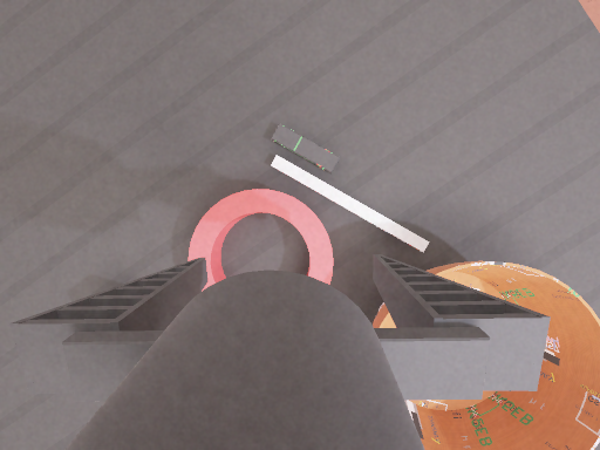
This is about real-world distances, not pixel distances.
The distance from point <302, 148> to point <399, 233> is 4 inches.
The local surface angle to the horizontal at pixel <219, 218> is 1°.
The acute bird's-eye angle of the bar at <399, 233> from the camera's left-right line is 30°.
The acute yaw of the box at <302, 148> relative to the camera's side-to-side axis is 30°.
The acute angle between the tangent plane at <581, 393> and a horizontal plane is 77°.
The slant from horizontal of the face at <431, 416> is 69°.
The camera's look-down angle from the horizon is 87°.
